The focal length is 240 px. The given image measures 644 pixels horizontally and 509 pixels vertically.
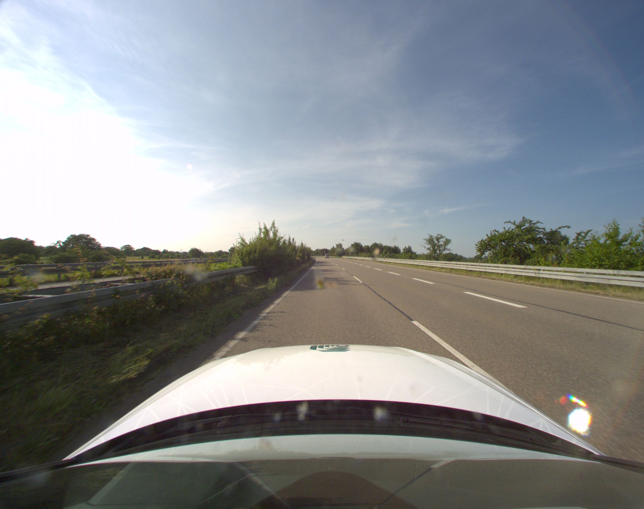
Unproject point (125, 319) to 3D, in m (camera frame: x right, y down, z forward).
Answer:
(-3.29, 1.07, 3.95)

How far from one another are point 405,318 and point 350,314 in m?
1.38

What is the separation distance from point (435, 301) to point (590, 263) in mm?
11793

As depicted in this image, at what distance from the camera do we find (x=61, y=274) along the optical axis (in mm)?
13321

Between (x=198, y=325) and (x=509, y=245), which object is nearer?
(x=198, y=325)

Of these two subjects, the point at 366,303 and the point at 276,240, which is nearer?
the point at 366,303

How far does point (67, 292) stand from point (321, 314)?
15.9 ft

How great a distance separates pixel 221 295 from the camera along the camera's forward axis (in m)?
7.74

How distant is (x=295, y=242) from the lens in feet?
87.7

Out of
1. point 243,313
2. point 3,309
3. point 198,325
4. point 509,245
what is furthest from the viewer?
point 509,245

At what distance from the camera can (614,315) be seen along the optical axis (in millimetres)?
6021

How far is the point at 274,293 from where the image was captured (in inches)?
392

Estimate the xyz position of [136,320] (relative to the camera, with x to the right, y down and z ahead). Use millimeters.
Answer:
(-3377, 1181, 4289)

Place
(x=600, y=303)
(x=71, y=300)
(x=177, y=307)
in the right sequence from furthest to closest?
(x=600, y=303), (x=177, y=307), (x=71, y=300)

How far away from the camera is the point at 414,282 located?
13364 mm

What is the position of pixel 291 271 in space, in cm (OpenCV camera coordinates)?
(-302, 152, 2049)

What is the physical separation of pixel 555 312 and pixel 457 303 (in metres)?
2.29

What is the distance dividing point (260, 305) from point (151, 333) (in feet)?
11.8

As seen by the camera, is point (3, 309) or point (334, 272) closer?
point (3, 309)

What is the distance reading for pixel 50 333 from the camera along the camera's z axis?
303 centimetres

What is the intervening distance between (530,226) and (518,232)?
163 cm

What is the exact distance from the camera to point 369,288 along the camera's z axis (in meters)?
11.3

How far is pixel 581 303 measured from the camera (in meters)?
7.51
